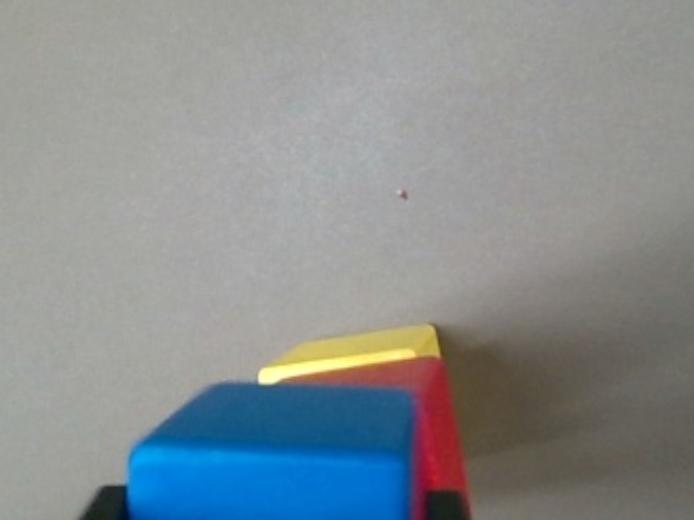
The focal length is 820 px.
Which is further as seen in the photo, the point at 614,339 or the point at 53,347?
the point at 53,347

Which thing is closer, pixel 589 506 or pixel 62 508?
pixel 589 506

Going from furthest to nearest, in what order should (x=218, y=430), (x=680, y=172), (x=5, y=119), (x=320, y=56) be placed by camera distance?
(x=5, y=119), (x=320, y=56), (x=680, y=172), (x=218, y=430)

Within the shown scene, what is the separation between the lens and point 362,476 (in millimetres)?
138

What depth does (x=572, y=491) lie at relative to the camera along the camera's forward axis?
28.0 centimetres

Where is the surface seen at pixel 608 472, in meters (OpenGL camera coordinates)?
(0.088, -0.071, -0.277)

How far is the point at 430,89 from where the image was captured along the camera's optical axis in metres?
0.280

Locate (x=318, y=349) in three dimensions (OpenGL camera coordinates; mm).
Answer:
(-10, -30, -274)

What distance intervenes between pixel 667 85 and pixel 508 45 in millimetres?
53

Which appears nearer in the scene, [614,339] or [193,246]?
[614,339]

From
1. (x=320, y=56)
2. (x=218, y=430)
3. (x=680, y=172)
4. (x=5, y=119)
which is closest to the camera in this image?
(x=218, y=430)

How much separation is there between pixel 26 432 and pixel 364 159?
0.174 metres

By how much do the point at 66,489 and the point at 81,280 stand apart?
0.084 metres

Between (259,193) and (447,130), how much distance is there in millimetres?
71

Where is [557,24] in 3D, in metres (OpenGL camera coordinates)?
(0.070, 0.078, -0.269)

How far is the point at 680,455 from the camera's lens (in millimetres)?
271

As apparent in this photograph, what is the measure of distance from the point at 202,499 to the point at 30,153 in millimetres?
217

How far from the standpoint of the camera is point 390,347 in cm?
25.4

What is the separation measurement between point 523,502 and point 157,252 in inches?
6.26

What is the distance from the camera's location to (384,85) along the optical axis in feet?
0.931

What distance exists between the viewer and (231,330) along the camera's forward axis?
30.3 centimetres

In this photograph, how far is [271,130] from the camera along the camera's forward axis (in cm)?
29.4

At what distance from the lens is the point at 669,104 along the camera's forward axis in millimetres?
263
